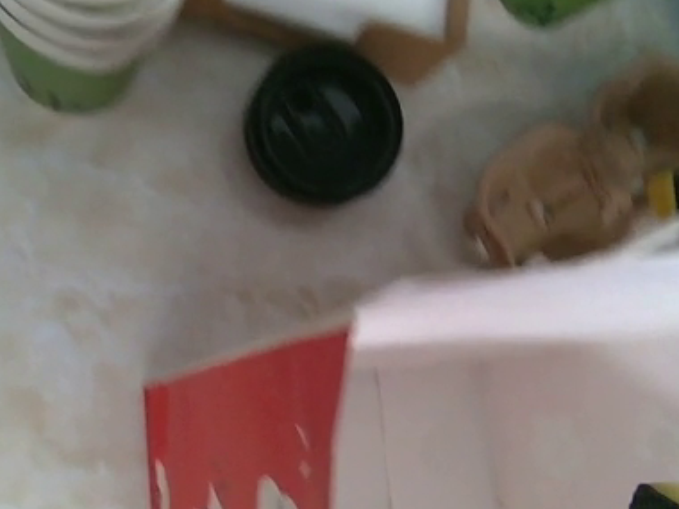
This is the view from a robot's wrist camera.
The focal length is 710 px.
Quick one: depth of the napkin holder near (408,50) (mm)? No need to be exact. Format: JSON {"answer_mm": 421}
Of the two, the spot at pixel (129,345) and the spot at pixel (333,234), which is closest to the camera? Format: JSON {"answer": "spot at pixel (129,345)"}
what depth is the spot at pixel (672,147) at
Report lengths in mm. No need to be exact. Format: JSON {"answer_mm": 516}
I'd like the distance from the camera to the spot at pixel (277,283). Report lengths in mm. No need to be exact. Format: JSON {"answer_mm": 403}
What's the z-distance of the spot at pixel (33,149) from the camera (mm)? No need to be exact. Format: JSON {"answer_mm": 363}
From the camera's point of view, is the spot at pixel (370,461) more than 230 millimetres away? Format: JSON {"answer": true}
